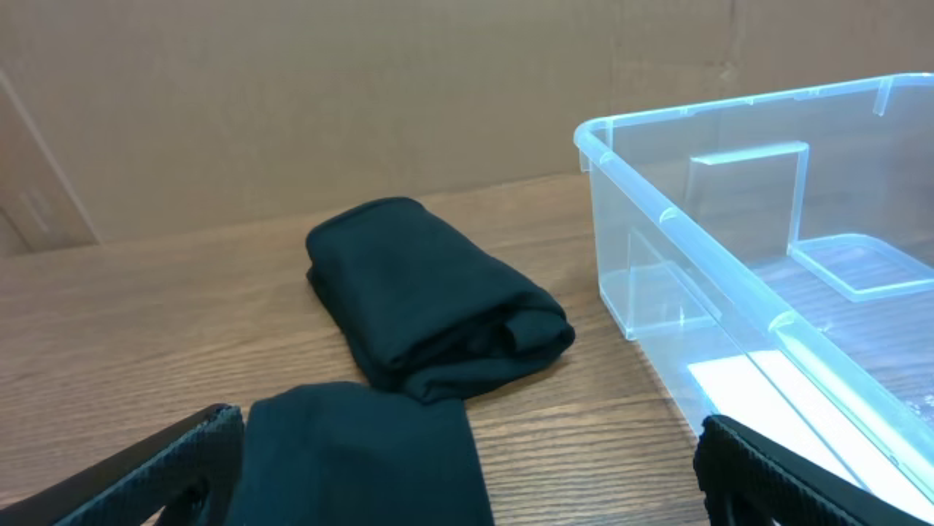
how far is the black cloth near column 456, row 328 in front of gripper along the direction its pointing
0.173 metres

do i go right to grab the container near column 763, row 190?
yes

So if I just push forward from here, do I pass within 0.05 metres of the black cloth near column 456, row 328?
no

Teleop check — nudging the hand 0.7 metres forward, would it still be short of the container?
no

